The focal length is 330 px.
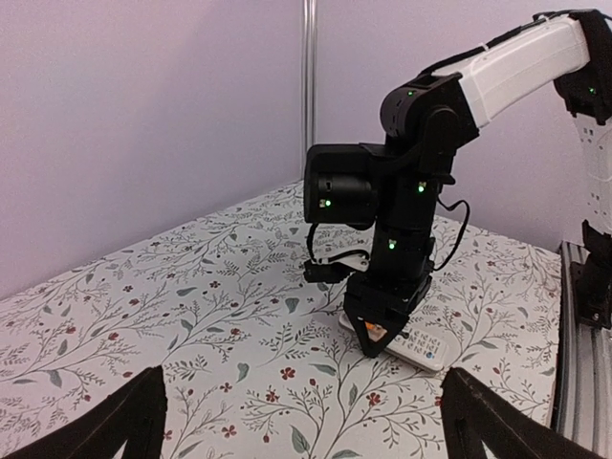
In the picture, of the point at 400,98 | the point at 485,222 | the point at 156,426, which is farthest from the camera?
the point at 485,222

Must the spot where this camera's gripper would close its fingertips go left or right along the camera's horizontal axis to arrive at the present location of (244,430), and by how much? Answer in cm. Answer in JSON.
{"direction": "left", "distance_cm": 5.6}

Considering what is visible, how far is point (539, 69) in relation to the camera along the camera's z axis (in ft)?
0.743

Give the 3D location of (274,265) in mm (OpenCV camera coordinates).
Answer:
(-46, 65, 527)

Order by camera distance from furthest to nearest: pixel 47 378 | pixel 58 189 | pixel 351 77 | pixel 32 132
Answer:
1. pixel 351 77
2. pixel 58 189
3. pixel 32 132
4. pixel 47 378

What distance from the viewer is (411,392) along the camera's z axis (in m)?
0.300

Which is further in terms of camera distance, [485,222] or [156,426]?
[485,222]

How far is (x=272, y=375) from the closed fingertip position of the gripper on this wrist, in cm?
26.0

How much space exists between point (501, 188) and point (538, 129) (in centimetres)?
16.5

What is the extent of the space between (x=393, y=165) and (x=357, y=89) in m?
0.639

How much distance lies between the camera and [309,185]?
0.880 ft

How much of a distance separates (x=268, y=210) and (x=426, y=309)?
42.7 cm

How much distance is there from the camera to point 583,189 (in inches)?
20.79

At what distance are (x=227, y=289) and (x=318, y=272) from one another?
168 mm

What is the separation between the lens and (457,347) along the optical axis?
35.3 cm

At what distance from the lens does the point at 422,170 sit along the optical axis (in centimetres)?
24.8

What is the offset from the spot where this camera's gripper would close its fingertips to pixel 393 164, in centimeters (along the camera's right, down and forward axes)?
(7.3, -10.1, 16.3)

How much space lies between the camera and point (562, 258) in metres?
0.533

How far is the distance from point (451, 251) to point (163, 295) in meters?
0.493

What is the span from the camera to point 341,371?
1.087 feet

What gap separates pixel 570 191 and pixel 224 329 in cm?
73.5

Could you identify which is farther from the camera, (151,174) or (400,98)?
(151,174)

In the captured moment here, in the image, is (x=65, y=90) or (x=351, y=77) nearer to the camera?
(x=65, y=90)

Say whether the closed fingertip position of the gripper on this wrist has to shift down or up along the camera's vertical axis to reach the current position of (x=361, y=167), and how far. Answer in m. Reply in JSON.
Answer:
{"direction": "up", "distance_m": 0.100}

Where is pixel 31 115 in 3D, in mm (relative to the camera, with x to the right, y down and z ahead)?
(-436, -176, 376)

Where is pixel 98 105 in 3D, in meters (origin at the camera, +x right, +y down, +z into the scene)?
(-0.358, -0.209, 0.467)

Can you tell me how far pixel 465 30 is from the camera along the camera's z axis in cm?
57.8
